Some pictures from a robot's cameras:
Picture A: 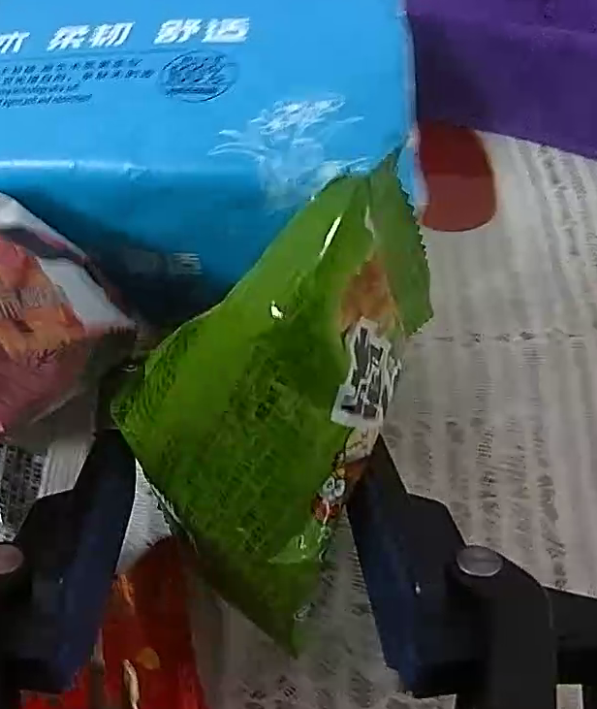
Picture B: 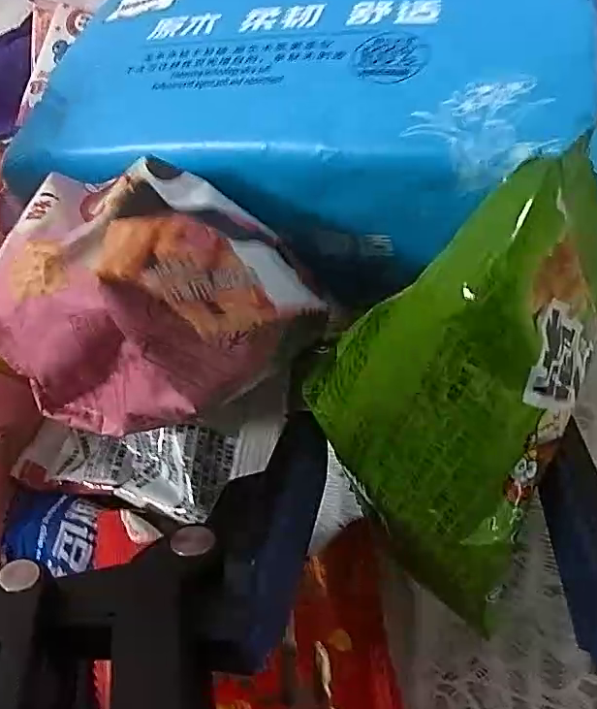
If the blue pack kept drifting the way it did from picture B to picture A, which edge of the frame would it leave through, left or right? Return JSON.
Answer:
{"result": "left"}
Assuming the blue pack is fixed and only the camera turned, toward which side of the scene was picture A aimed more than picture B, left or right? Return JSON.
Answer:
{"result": "right"}
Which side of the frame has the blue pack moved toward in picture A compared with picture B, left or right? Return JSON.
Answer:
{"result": "left"}
